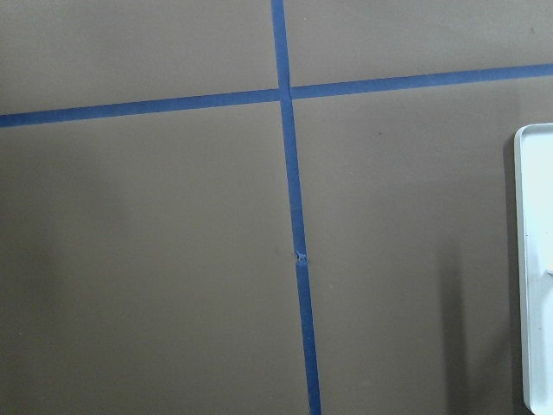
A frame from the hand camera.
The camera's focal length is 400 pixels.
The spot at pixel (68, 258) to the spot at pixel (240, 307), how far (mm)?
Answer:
approximately 148 mm
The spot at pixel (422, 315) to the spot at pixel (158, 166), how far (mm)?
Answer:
approximately 252 mm
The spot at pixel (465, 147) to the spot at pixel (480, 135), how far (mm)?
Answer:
approximately 16 mm
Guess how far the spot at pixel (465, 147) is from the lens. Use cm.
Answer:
approximately 33 cm
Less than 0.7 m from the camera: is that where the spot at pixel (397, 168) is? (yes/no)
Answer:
yes
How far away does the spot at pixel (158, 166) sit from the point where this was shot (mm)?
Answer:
approximately 329 mm
